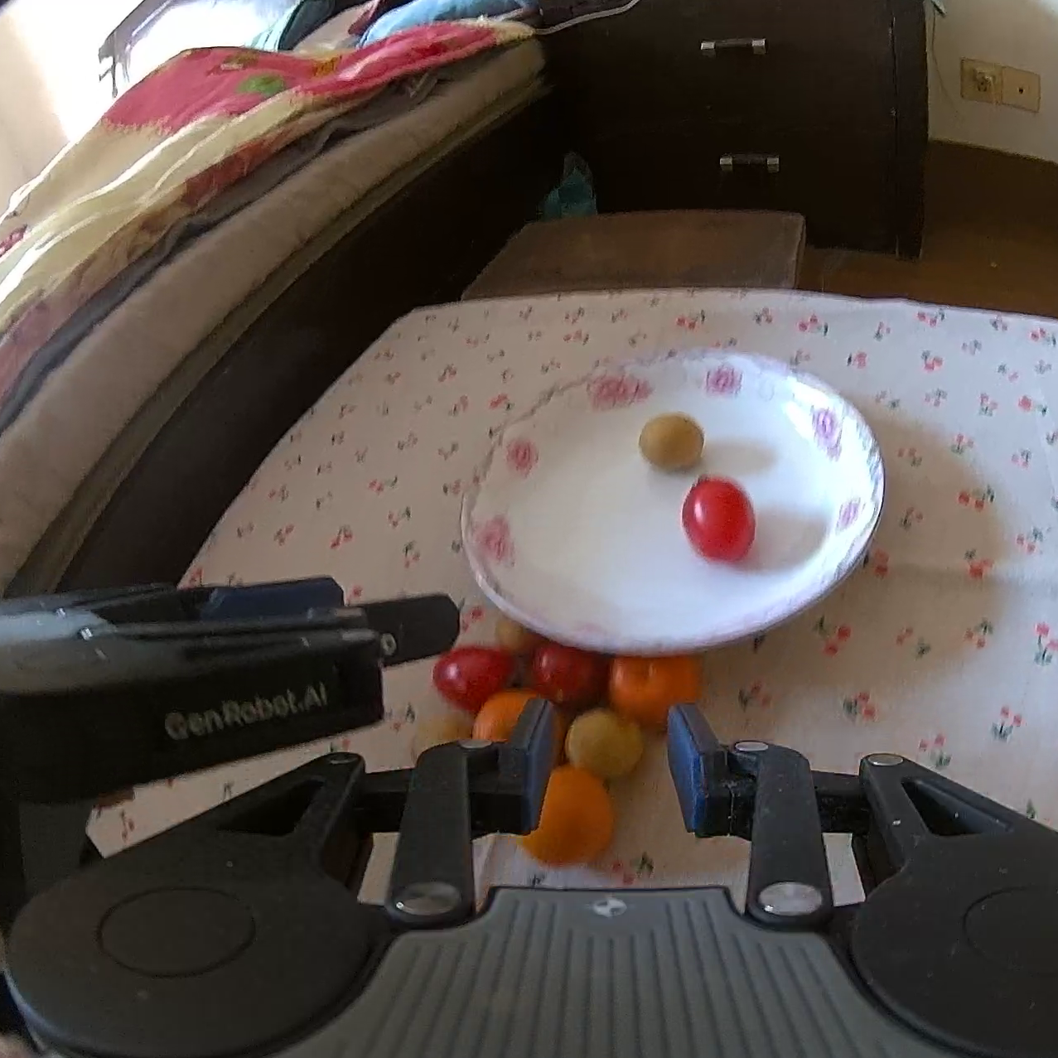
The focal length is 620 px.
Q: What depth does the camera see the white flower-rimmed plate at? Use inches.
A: 10.1 inches
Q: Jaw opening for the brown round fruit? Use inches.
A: 1.2 inches
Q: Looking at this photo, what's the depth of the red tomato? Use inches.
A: 9.6 inches
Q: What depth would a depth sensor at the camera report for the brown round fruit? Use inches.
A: 11.1 inches
